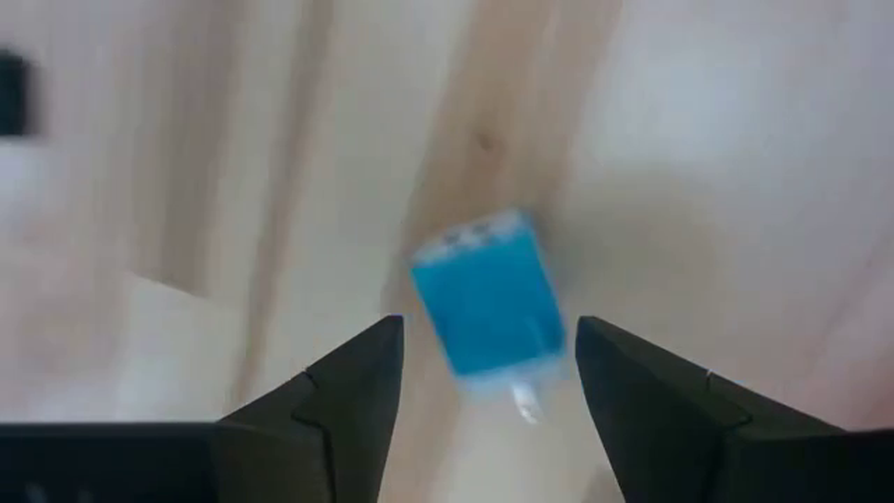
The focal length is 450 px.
1. The blue charger — how wide is it in reality? Use cm.
3.1 cm.
2. What distance separates the blue charger from the camera? Use cm.
11.2 cm.
